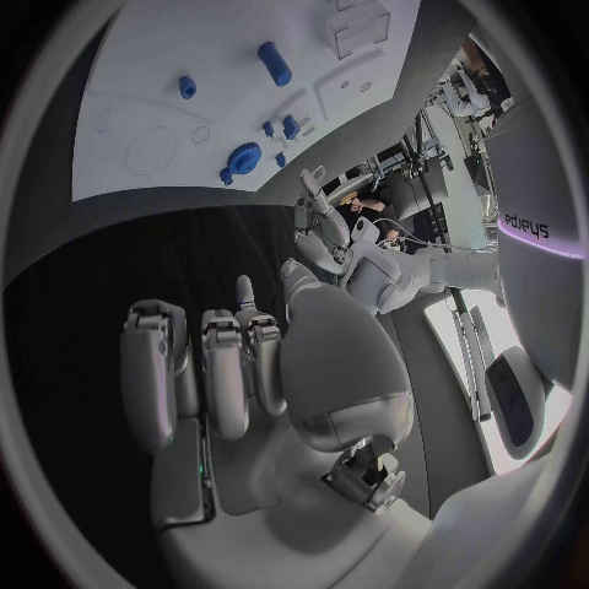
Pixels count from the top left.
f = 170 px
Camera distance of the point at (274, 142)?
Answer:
25.2 centimetres.
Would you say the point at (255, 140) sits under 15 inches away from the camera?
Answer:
Yes.
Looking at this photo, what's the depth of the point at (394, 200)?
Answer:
131.2 centimetres.
